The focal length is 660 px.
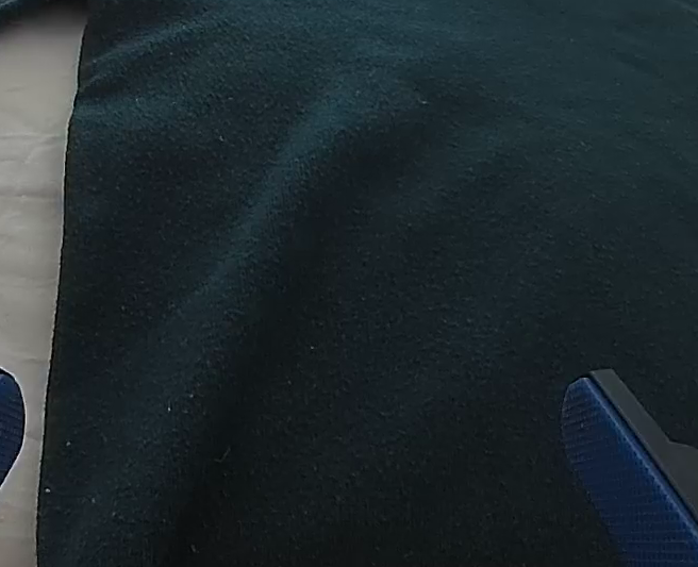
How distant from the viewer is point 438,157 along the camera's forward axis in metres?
0.31

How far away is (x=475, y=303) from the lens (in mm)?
272

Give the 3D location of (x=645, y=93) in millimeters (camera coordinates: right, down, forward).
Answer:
(193, -115, 374)

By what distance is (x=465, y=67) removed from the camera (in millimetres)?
351

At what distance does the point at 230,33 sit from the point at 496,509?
0.894ft

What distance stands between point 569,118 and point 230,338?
229 mm

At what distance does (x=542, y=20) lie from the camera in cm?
39.7

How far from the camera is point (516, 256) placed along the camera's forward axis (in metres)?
0.29

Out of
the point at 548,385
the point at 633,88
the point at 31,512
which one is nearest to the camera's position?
the point at 31,512

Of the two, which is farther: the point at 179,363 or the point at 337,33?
the point at 337,33

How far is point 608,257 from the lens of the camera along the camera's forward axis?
0.29m

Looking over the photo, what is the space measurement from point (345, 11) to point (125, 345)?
0.792 ft

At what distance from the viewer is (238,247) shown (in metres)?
0.26

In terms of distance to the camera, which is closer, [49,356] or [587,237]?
[49,356]

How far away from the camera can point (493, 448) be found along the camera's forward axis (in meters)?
0.23

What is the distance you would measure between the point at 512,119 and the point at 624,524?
0.908 ft

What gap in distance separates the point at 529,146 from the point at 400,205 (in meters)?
0.09

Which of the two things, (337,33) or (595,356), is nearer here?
(595,356)

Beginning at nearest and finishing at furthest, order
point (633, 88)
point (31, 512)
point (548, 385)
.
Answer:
1. point (31, 512)
2. point (548, 385)
3. point (633, 88)

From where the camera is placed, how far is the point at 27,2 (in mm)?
324

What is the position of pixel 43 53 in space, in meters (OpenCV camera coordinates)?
(-0.173, -0.127, 0.322)

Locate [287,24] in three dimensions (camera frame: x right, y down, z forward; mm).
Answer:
(-34, -145, 345)

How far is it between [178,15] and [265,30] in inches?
2.03
